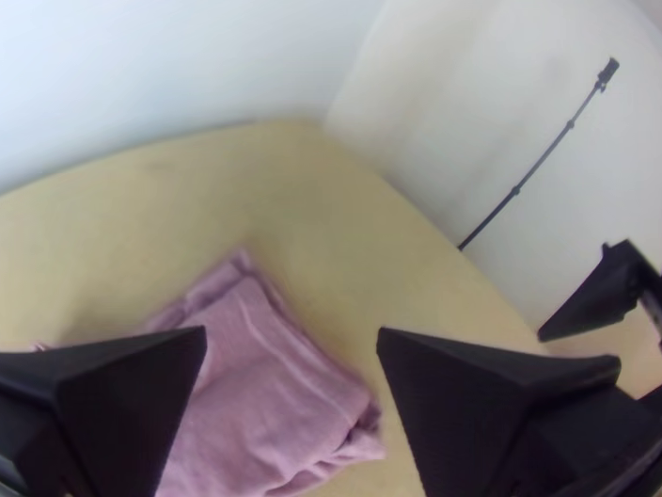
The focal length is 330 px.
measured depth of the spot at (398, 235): 0.438 metres
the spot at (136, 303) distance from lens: 0.214 metres
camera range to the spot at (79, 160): 0.330 metres
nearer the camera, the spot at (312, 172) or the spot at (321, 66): the spot at (312, 172)
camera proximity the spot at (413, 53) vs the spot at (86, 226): the spot at (86, 226)
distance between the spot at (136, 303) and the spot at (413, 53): 1.082 metres
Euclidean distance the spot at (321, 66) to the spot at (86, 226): 0.597 metres
